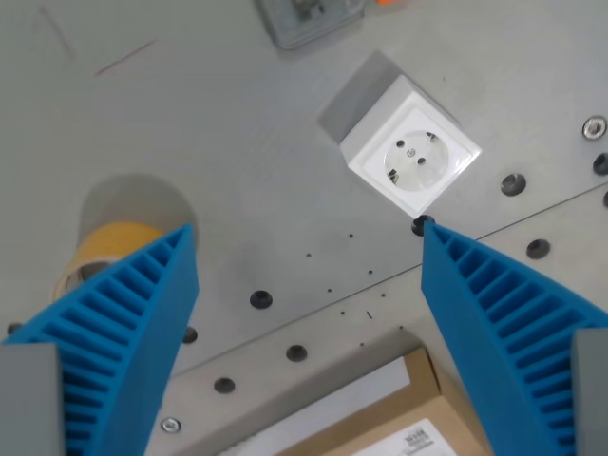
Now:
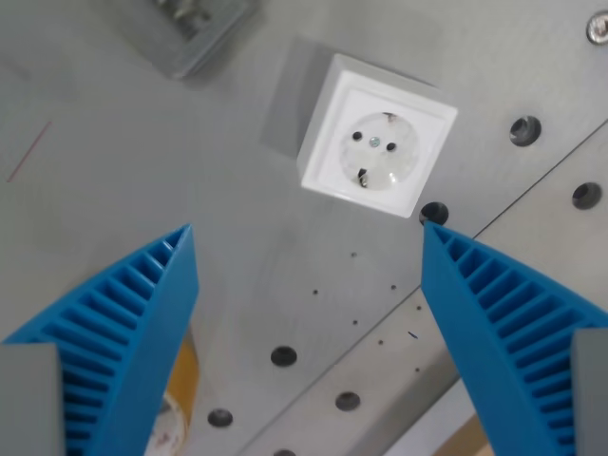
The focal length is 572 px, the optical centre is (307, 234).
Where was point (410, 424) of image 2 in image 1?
[339, 387]
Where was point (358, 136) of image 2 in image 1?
[401, 144]
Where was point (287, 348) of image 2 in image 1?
[266, 293]
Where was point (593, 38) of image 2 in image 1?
[585, 133]
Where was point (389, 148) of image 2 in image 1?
[419, 161]
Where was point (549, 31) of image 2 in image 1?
[558, 117]
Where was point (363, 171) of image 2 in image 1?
[394, 171]
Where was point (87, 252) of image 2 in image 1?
[138, 158]
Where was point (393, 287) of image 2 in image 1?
[370, 272]
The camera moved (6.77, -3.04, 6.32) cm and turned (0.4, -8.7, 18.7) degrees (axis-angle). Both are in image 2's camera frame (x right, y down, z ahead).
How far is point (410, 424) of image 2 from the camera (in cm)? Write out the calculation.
Match in image 1: (339, 387)
Lens distortion: small
With the camera's turn undone = (339, 387) rotated by (-0.4, 8.7, -18.7) degrees = (476, 362)
Shift in x = 476 - 410 = 66 px
Pixels from centre = 476 - 307 = 169 px
Depth = (focal length · move right - pixels from centre · move ahead) / shift = (572 · 6.77 - 169 · 6.32) / 66 = (3872.44 - 1068.08) / 66 = 2804.36 / 66 = 42.5 cm
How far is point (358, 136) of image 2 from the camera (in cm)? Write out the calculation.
Match in image 1: (401, 144)
Lens distortion: small
With the camera's turn undone = (401, 144) rotated by (-0.4, 8.7, -18.7) degrees = (457, 105)
Shift in x = 457 - 358 = 99 px
Pixels from centre = 457 - 307 = 150 px
Depth = (focal length · move right - pixels from centre · move ahead) / shift = (572 · 6.77 - 150 · 6.32) / 99 = (3872.44 - 948) / 99 = 2924.44 / 99 = 29.5 cm
